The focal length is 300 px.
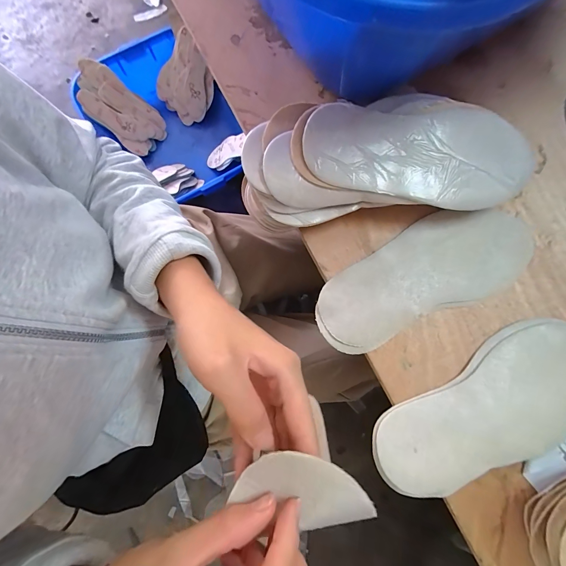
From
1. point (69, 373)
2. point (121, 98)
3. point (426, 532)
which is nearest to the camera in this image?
point (69, 373)

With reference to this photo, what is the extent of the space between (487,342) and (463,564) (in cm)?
98.9

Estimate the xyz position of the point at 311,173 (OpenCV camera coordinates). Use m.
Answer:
(0.027, -0.104, 0.282)

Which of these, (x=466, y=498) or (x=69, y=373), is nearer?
(x=69, y=373)

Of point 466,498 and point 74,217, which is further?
point 466,498

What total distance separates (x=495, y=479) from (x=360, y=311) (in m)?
0.198

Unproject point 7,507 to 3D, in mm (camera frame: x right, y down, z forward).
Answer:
(-150, 122, 161)

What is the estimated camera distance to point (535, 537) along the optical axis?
0.248 meters

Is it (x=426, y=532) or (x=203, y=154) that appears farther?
(x=203, y=154)

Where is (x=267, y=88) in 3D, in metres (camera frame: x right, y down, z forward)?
(-0.019, -0.234, 0.357)

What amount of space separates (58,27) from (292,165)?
5.309 ft

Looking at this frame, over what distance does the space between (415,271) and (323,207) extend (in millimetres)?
117

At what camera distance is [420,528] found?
781 millimetres

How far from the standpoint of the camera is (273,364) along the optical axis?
17.7 centimetres

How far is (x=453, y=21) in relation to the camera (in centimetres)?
19.7

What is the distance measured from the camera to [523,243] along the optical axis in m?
0.321

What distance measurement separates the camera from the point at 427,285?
0.306m

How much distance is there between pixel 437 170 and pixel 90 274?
312 mm

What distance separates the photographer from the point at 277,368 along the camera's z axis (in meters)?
0.177

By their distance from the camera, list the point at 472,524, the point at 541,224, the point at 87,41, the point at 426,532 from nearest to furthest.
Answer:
the point at 472,524
the point at 541,224
the point at 426,532
the point at 87,41

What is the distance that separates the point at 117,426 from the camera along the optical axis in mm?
287

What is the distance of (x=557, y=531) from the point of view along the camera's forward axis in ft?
0.763

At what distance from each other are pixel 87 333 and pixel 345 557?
103.2cm
